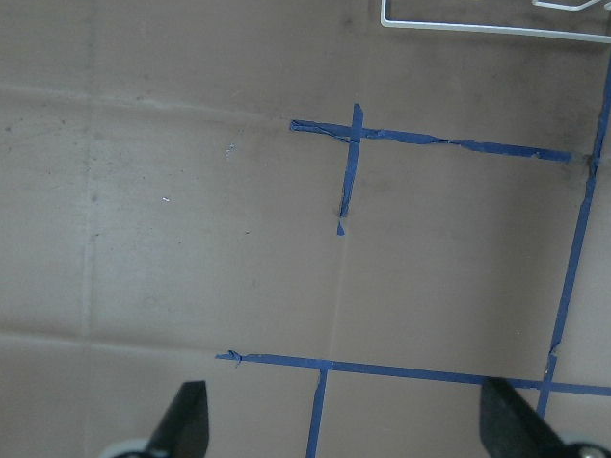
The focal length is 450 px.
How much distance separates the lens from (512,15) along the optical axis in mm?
415

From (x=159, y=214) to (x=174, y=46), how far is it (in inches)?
6.25

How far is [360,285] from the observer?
0.46 m

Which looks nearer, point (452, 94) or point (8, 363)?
point (452, 94)

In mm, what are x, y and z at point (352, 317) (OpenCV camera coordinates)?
(48, 91, 463)

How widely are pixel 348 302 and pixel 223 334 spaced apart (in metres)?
0.13

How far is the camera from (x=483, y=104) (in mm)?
429

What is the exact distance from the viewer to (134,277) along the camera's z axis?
0.45 m

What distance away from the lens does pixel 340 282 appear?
45.7 cm

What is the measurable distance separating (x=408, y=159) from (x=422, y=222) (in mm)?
65

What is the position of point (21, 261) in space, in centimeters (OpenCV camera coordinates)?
(-28.3, 3.2, 44.8)

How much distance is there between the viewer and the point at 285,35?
416mm

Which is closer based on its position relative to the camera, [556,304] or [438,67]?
[438,67]

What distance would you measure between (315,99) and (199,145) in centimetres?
11.9

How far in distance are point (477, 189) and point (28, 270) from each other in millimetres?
455

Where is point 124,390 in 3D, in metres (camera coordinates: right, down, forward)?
(-0.190, 0.170, 0.473)

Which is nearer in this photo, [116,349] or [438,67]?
[438,67]

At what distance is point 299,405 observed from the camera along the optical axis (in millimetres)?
479

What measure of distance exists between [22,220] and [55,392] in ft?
0.60

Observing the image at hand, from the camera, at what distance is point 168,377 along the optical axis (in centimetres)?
47.1

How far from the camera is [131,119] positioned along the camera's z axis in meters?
0.43
